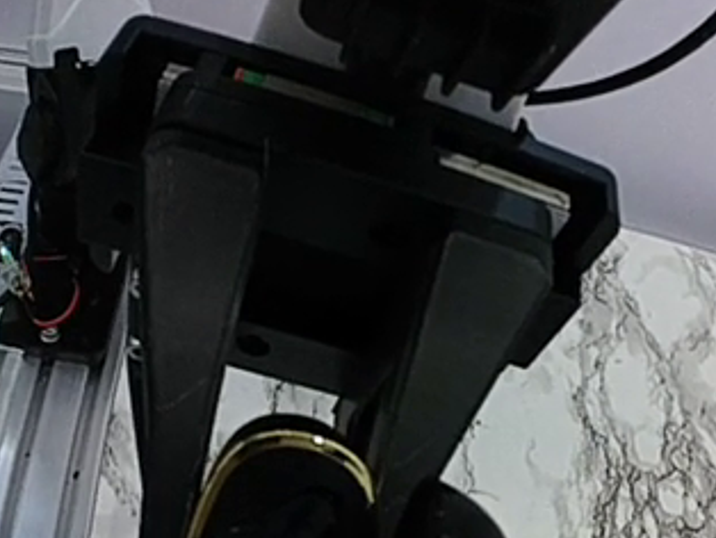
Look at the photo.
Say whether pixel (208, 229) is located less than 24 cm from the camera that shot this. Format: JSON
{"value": true}
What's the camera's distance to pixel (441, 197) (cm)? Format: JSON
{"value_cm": 12.8}
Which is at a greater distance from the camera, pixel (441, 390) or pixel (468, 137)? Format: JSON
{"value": "pixel (468, 137)"}
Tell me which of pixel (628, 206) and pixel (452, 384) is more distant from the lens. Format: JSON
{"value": "pixel (628, 206)"}
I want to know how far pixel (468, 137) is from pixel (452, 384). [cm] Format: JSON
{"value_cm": 4.8}
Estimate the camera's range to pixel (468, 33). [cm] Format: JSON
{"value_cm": 9.2}
